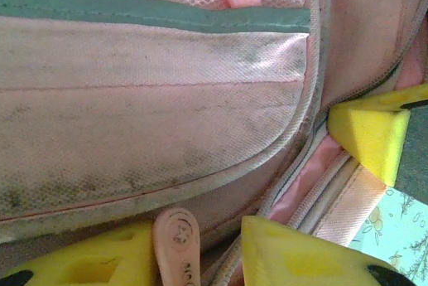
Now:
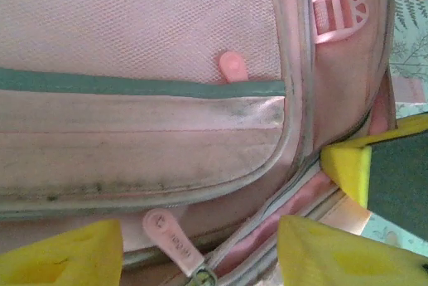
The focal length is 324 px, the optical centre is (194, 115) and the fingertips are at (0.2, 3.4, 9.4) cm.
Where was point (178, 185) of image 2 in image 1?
[158, 179]
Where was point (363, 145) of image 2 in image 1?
[397, 108]
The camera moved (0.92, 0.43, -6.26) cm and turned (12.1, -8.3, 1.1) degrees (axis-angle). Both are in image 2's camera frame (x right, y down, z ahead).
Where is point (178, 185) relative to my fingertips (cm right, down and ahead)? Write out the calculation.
Same point in image 1: (158, 179)
Lens distortion: small
Corrected for the turn = (158, 179) rotated by (-12.1, 8.3, -1.1) degrees = (206, 254)
Parallax in y = 254 − 185 = 69 px
Pixels from centre = 254 − 115 = 139 px
Depth = (focal length × move down − pixels from centre × move ahead) / parallax = (324 × 0.43 − 139 × (-6.26)) / 69 = (139.32 − (-870.14)) / 69 = 1009.46 / 69 = 14.6 cm
Right of the camera = (x − centre x) × depth / focal length = (178 − 194) × 14.6 / 324 = -0.7 cm
Down from the camera = (y − centre y) × depth / focal length = (185 − 115) × 14.6 / 324 = 3.2 cm
From the fingertips = (right, down, depth) − fingertips = (-0.7, 3.2, 14.6) − (0.2, 3.4, 9.4) = (-0.9, -0.2, 5.2) cm
Is that point where the fingertips would close? no
